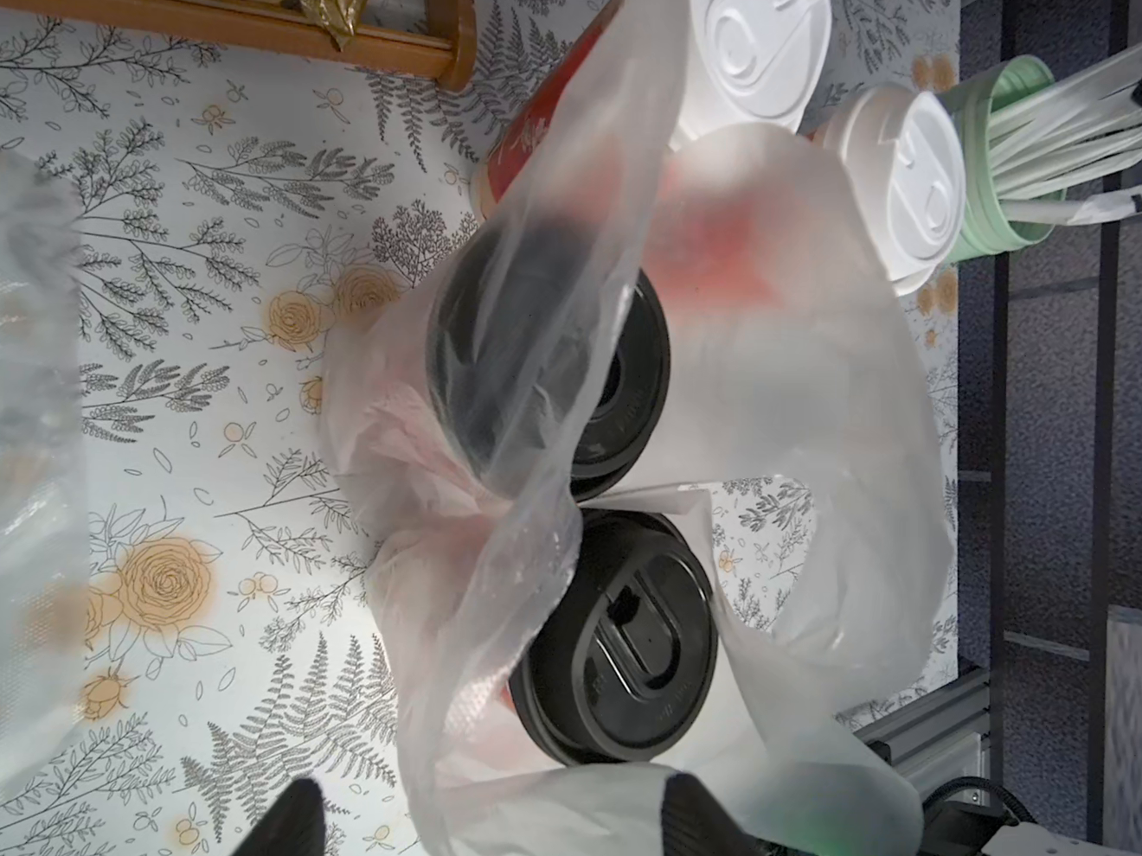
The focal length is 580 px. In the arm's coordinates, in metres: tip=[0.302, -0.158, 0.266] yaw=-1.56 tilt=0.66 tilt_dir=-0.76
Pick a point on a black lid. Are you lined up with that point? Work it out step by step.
Black lid: at (624, 418)
Spot straight below the gripper: (264, 568)
Gap right in the image ≈ 0.085 m
Gap up in the image ≈ 0.065 m
Image right, in the arm's axes = (cos(yaw), sin(yaw)) = (cos(-1.56), sin(-1.56)) = (0.011, -1.000)
Image up, in the arm's axes = (-sin(yaw), cos(yaw)) = (1.000, 0.011)
Move = gap right × image right + gap up × image up = 0.085 × (0.011, -1.000) + 0.065 × (1.000, 0.011) = (0.066, -0.084) m
Target = tip + move = (0.302, -0.158) + (0.066, -0.084) = (0.368, -0.242) m
Length of the move = √(0.066² + (-0.084)²) = 0.107 m
Lined up (within 0.02 m)? 0.107 ≥ 0.02, so no
